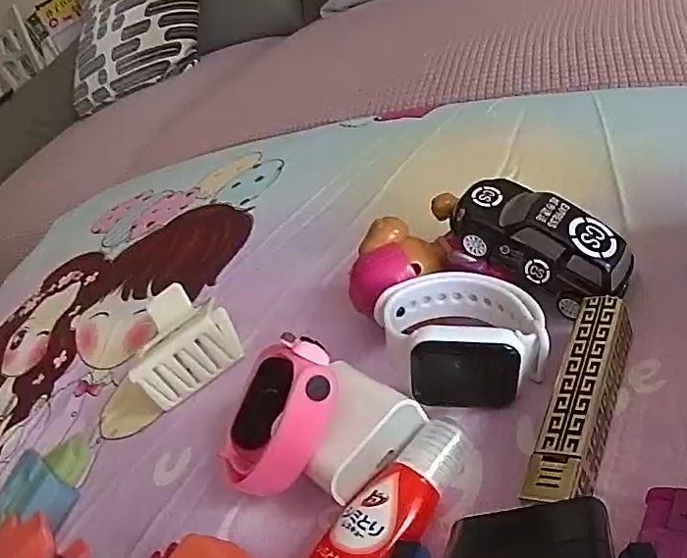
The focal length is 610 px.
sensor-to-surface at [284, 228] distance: 0.36m.
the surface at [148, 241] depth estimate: 0.44m.
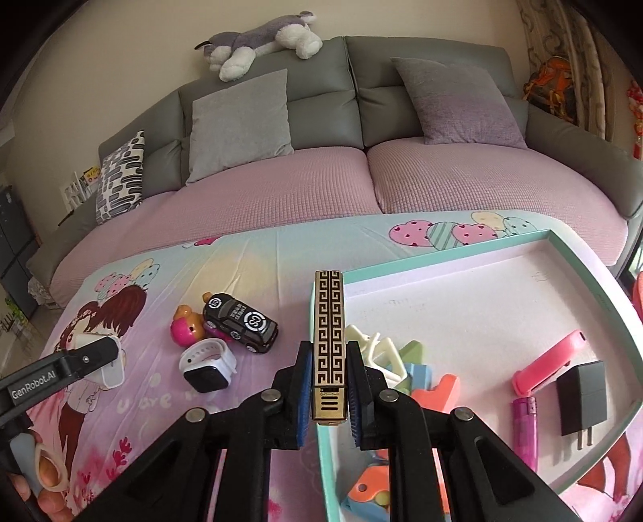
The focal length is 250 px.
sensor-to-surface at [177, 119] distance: 0.83m.
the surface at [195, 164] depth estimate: 0.71m.
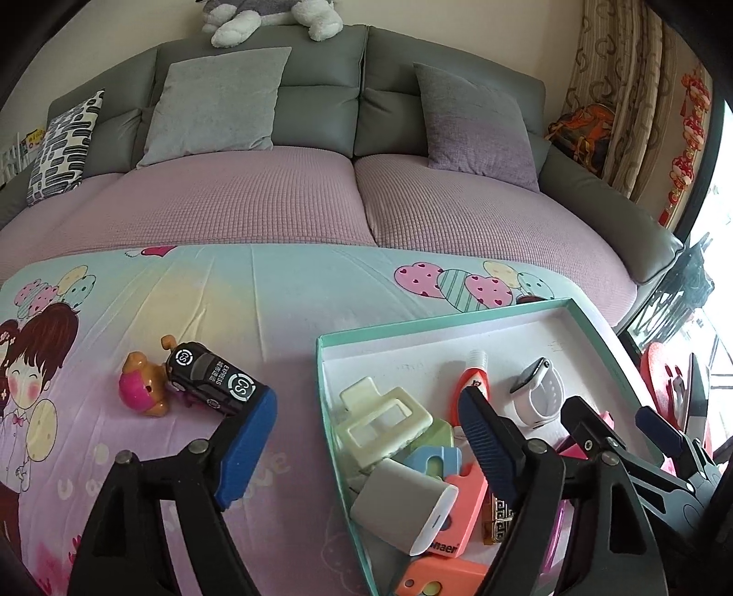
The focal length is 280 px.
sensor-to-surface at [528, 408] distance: 0.18m.
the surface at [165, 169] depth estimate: 0.48m.
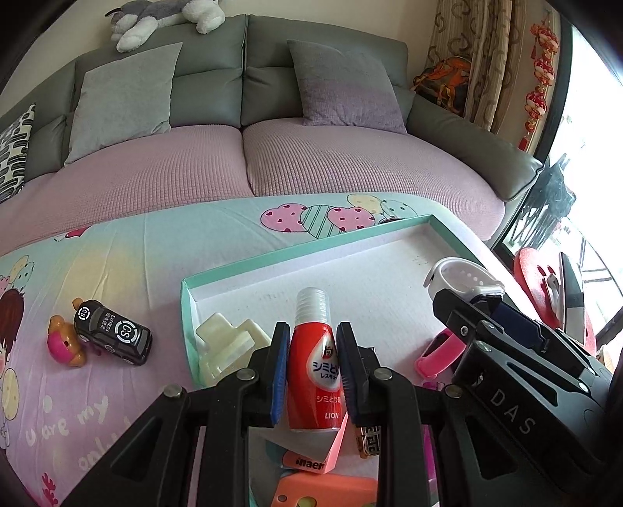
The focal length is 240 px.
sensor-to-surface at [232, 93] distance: 0.65m.
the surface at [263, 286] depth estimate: 0.21m.
